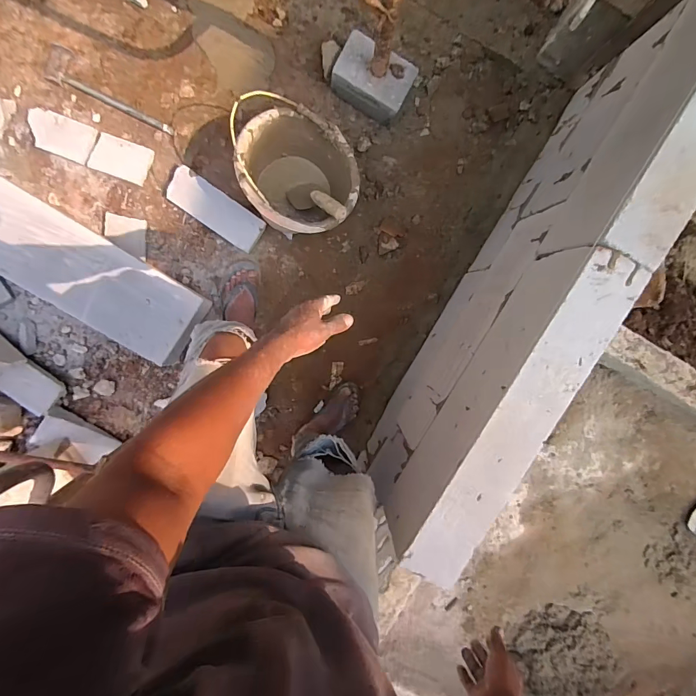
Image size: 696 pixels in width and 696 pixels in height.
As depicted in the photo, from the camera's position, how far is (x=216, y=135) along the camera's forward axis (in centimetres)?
109.4

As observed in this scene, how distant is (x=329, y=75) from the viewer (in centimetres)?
108.8

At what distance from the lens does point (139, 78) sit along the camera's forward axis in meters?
1.072

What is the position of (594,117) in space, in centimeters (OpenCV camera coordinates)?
(56.6, -52.9, 86.7)

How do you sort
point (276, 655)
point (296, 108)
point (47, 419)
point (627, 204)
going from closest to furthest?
point (276, 655)
point (627, 204)
point (296, 108)
point (47, 419)

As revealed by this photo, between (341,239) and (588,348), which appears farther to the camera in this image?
(341,239)

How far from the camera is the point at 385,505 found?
80.1 cm

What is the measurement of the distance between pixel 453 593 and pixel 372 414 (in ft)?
2.263

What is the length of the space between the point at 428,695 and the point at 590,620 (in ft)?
2.115

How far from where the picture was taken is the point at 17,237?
92.9cm

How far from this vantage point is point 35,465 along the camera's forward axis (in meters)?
0.581

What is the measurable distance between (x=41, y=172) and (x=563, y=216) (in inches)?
53.20

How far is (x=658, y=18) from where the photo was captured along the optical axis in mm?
836

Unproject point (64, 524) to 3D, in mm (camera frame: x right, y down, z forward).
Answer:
(-144, 90, 191)

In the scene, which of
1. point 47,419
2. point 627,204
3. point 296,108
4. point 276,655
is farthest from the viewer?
point 47,419

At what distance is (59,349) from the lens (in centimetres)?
107.9

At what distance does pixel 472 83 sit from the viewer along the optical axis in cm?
117.0

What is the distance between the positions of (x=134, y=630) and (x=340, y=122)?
4.211 ft

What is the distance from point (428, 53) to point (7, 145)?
49.06 inches

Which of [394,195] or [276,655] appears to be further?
[394,195]

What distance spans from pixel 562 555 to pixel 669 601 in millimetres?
486

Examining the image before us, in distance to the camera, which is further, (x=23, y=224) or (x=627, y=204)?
(x=23, y=224)

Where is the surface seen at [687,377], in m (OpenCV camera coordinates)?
(0.917, 0.079, 1.016)
